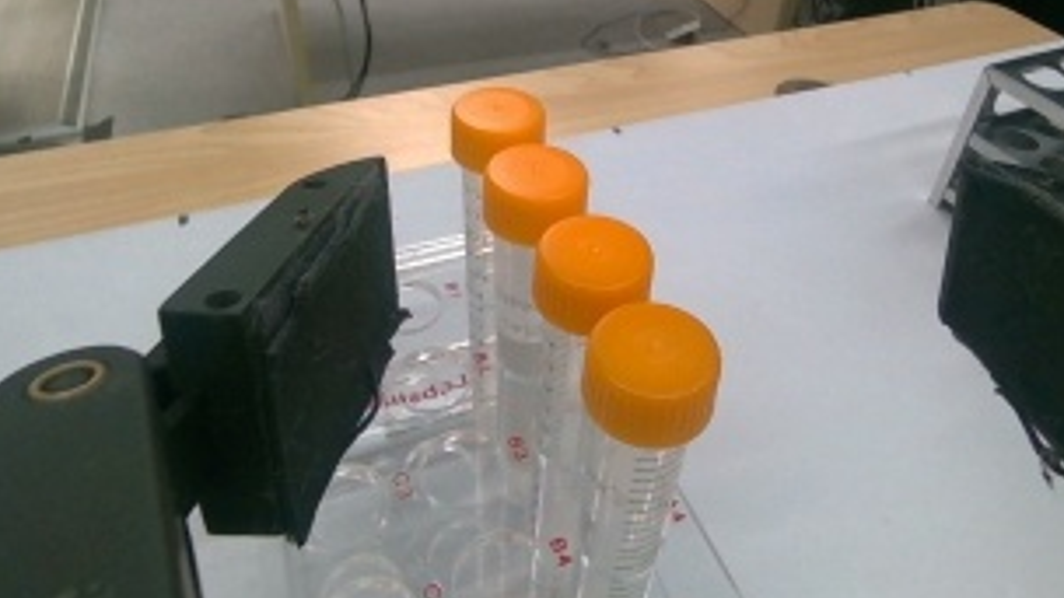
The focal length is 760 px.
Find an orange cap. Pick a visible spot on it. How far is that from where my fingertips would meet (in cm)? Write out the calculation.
Where the fingertips would meet: at (658, 205), depth: about 11.2 cm
Orange cap: at (649, 375), depth: about 11.3 cm
Ahead = object depth - fingertip depth = 11.3 - 11.2 = 0.1 cm
Right of the fingertips: about -0.1 cm
Down from the fingertips: about 2.5 cm
Straight-line distance = sqrt(ahead^2 + right^2 + down^2) = sqrt(0.1^2 + (-0.1)^2 + 2.5^2) = 2.5 cm
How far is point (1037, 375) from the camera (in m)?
0.08
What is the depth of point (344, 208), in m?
0.08
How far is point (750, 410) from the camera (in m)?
0.26
